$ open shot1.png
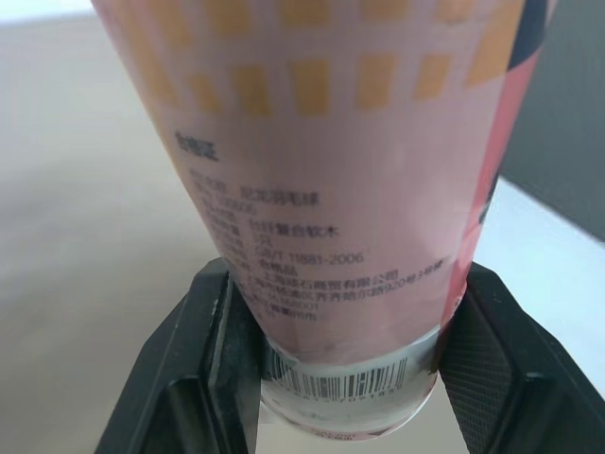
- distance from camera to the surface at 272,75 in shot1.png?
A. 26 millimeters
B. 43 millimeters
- B.
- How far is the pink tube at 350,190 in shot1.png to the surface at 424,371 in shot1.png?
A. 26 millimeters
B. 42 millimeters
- B.
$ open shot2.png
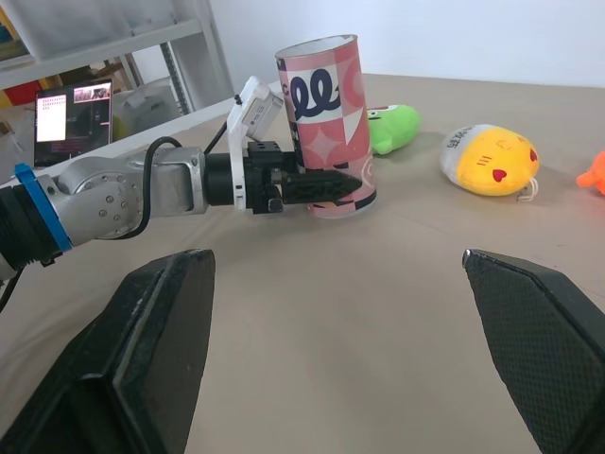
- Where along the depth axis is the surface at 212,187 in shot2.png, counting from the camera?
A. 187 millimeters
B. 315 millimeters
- B.
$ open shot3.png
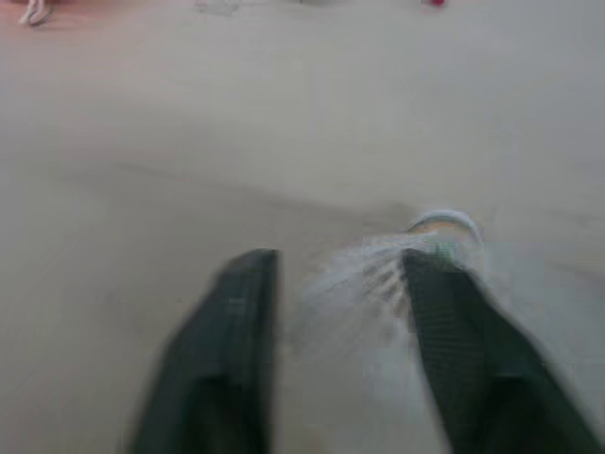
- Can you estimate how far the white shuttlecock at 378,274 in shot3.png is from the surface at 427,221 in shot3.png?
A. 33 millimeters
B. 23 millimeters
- A.
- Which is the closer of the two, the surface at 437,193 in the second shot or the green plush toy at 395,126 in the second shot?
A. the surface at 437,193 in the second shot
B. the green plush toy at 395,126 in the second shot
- A.
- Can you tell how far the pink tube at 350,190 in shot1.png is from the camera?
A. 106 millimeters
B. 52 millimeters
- B.
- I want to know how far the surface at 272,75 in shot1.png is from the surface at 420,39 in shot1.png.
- 17 millimeters
